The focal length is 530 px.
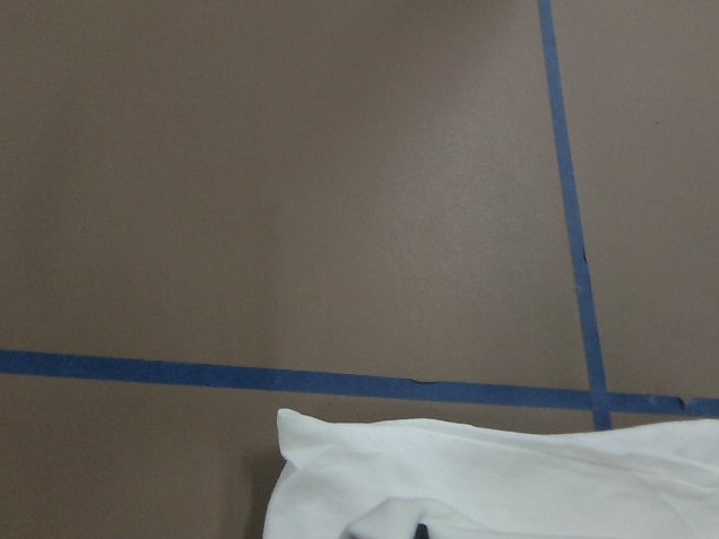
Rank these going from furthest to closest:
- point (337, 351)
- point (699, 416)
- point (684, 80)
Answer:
point (684, 80) → point (699, 416) → point (337, 351)

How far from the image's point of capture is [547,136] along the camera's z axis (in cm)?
33.0

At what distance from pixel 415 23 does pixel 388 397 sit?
241 mm

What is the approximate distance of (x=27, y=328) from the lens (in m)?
0.232

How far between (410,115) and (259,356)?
0.169 m

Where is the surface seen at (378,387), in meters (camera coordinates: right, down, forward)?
(0.009, 0.057, 0.252)

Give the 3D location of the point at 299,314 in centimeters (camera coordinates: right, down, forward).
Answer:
(-3.0, 2.2, 25.8)

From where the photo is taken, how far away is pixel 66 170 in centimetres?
26.3

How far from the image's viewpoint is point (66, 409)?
222 mm

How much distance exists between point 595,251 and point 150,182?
0.248 meters

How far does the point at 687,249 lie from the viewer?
0.319m

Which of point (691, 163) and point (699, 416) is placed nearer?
point (699, 416)

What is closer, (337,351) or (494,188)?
(337,351)

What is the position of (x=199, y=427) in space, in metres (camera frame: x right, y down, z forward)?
(-0.070, 0.069, 0.229)

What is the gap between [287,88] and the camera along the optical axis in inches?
12.03

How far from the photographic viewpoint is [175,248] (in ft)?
0.848

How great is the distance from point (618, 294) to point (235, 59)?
0.258 metres

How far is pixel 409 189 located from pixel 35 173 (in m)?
0.192

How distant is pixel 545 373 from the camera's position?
271 mm

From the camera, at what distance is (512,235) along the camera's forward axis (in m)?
0.299

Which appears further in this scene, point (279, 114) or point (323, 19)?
point (323, 19)

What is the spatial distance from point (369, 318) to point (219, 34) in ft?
0.625

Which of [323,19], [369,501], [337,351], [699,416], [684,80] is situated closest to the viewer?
[369,501]
